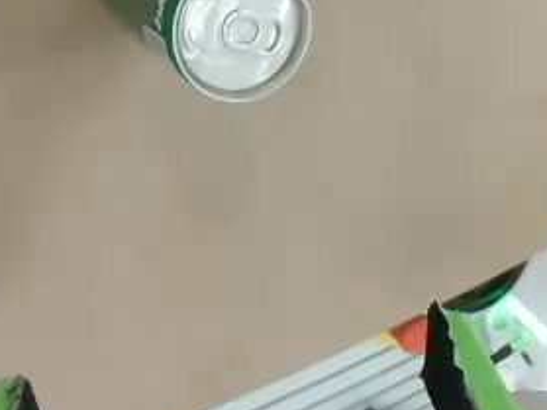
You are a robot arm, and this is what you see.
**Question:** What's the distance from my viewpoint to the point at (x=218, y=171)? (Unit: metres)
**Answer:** The camera is 0.404 m from the point at (x=218, y=171).

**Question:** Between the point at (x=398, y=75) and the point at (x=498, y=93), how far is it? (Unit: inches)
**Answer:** 3.5 in

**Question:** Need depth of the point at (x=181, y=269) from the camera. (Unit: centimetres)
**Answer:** Somewhere near 42.0 cm.

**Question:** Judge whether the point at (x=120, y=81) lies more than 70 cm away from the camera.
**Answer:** no

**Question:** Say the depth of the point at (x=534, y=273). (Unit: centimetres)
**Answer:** It's roughly 74.3 cm from the lens.

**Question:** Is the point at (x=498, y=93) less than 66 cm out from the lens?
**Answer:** yes

